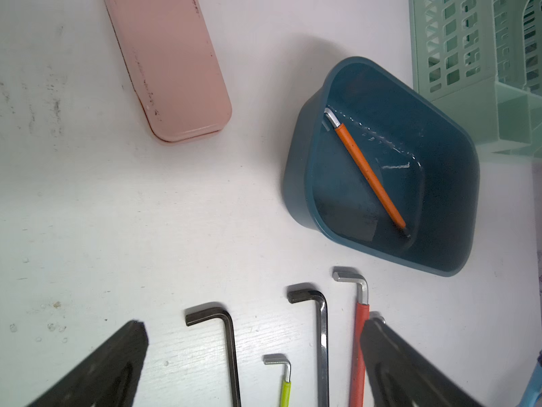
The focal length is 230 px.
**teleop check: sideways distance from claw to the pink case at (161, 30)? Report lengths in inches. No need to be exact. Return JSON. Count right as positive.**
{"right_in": -3}

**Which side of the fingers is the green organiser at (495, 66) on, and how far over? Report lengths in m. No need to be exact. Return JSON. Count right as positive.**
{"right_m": 0.28}

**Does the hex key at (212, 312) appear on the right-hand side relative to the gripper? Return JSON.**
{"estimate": false}

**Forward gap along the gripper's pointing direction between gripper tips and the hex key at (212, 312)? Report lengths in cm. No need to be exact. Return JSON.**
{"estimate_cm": 8}

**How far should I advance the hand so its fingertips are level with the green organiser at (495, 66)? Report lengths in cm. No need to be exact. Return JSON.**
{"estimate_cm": 24}

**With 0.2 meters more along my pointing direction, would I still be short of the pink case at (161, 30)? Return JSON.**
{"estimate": false}

